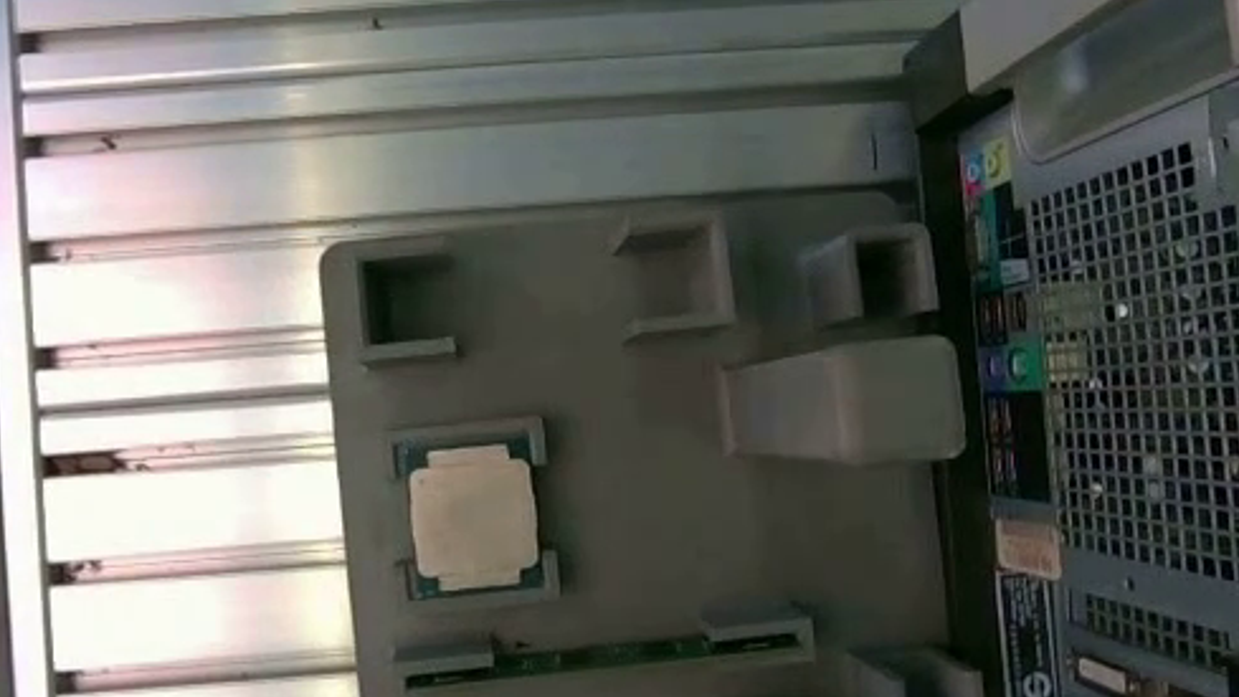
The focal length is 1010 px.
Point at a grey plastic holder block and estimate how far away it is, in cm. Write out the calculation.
Pixel: (872, 401)
Opposite edges: (838, 347), (846, 461)
Size in pixels = sqrt((846 - 838)^2 + (461 - 347)^2) = 114 px
Physical size: about 2.7 cm
Depth = focal length * physical size / size in pixels = 1010 * 2.7 / 114 = 23.9 cm
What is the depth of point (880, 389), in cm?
23.0
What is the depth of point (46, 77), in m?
0.374
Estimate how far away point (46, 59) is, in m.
0.374
